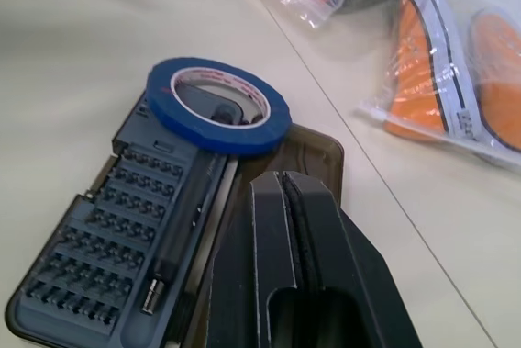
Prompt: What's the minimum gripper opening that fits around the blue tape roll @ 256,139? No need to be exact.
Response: The blue tape roll @ 256,139: about 4 inches.

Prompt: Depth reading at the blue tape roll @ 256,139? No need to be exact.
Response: About 10 inches.

